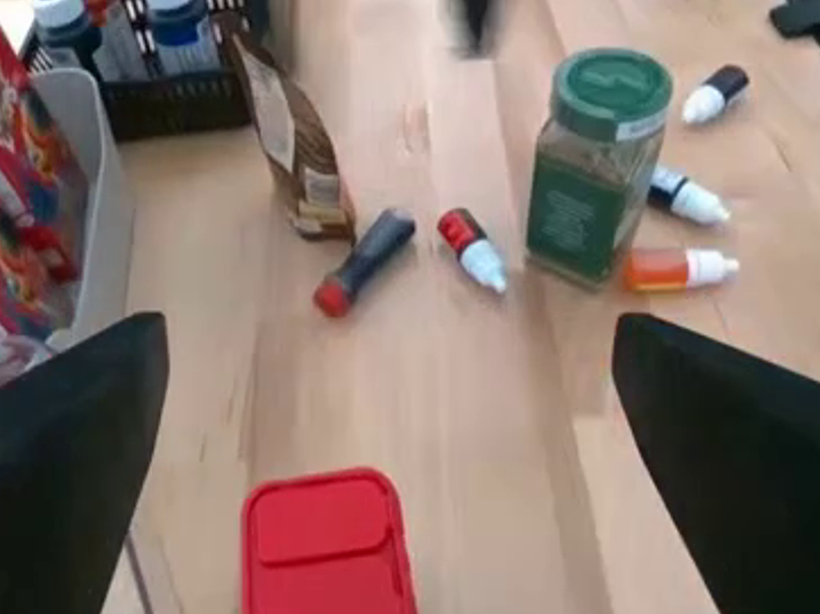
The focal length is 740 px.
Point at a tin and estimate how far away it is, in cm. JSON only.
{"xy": [325, 540], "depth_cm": 21.3}
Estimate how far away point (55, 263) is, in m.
0.378
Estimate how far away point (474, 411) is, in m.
0.321
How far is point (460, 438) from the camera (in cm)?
31.3
